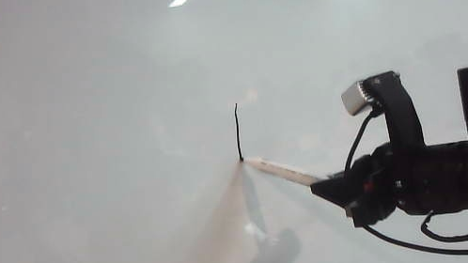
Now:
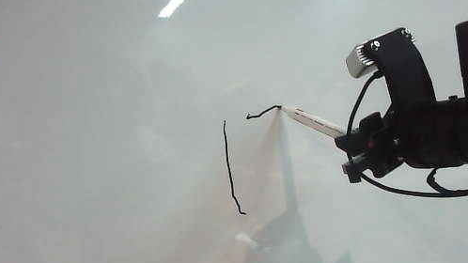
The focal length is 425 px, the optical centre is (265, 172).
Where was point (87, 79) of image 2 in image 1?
[99, 71]
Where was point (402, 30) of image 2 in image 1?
moved
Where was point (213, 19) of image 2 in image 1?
[224, 10]
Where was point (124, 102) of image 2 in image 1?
[135, 94]
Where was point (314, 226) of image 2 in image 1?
[325, 220]
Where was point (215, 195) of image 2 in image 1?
[226, 188]
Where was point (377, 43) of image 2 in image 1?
moved
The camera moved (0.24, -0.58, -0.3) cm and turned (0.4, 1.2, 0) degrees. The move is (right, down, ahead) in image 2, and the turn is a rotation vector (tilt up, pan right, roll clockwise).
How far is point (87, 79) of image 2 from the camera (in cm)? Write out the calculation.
Match in image 1: (99, 71)
Lens distortion: small
With the camera's turn undone = (99, 71) rotated by (-0.4, -1.2, 0) degrees = (89, 73)
Shift in y = 73 - 79 = -6 px, too small to triangulate
Depth ≈ 44.3 cm
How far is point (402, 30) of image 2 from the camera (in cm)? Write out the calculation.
Match in image 1: it moved, so can't triangulate
Depth ≈ 38.9 cm
